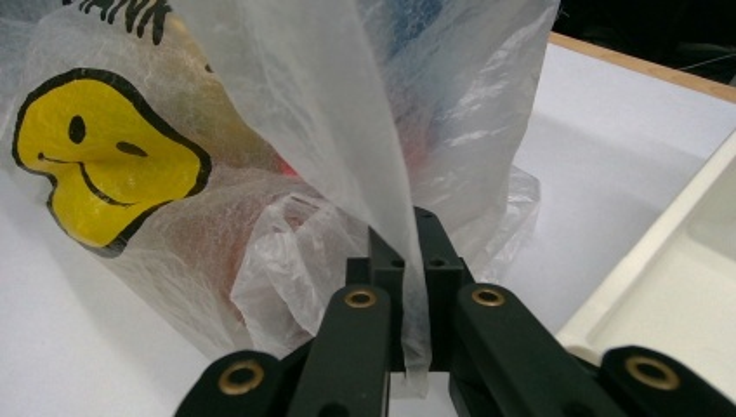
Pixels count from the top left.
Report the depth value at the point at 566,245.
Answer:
19.9 cm
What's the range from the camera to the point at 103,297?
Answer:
19.1 cm
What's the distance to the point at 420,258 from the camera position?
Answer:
8.2 cm
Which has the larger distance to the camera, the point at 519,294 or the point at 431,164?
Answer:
the point at 519,294
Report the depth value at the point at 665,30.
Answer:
127.0 cm
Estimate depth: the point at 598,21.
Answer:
167.5 cm
